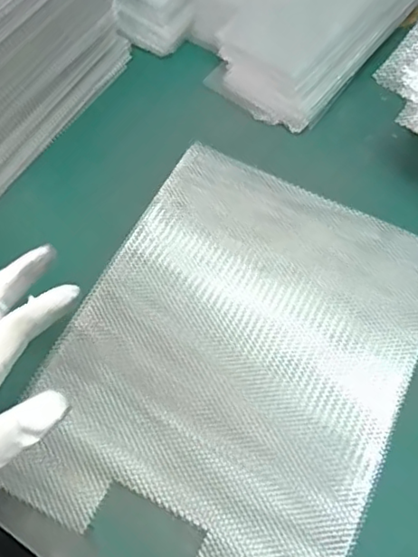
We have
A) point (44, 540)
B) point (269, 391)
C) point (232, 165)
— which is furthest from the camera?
point (232, 165)

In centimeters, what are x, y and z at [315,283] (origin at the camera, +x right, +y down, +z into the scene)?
(8.8, 0.4, 51.2)

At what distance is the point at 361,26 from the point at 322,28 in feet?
0.119

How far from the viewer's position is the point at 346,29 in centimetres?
56.4

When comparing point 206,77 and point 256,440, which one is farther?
point 206,77

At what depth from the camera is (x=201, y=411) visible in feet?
1.536

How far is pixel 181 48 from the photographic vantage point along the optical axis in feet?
1.986

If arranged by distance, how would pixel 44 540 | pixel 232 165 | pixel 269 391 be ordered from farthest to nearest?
pixel 232 165 → pixel 269 391 → pixel 44 540

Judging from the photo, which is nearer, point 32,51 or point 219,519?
point 219,519

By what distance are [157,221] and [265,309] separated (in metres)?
0.116

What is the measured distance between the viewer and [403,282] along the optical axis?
51.4cm

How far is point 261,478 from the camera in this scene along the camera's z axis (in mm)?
447

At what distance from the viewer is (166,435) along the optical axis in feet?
1.503

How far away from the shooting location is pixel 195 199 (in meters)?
0.530

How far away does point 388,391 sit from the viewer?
0.473m

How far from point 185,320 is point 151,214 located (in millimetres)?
95

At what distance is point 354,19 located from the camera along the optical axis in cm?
56.7

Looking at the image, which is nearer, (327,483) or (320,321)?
(327,483)

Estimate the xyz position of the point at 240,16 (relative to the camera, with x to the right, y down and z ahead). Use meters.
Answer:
(0.030, -0.248, 0.571)

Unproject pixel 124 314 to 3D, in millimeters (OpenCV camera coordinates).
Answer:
(-67, 28, 485)

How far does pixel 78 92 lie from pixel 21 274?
10.21 inches

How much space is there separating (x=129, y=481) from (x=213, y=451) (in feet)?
0.209

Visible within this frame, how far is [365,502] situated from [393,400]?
78 millimetres
